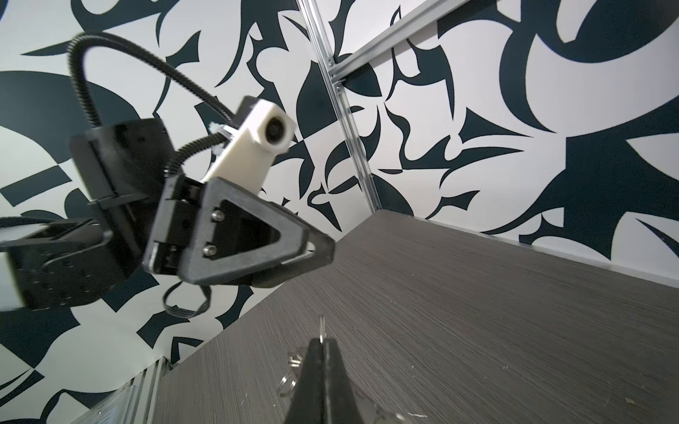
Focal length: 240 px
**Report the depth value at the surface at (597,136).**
Approx. 0.318 m.

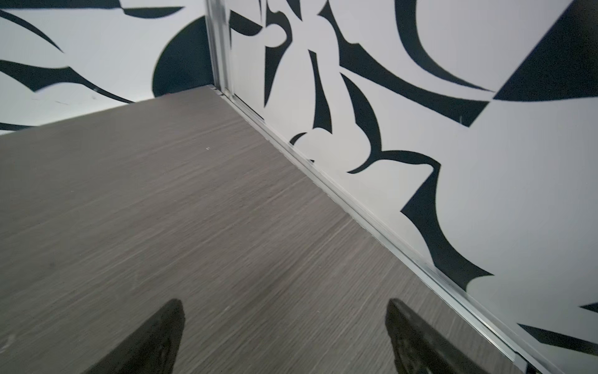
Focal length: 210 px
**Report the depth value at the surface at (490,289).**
Approx. 0.241 m.

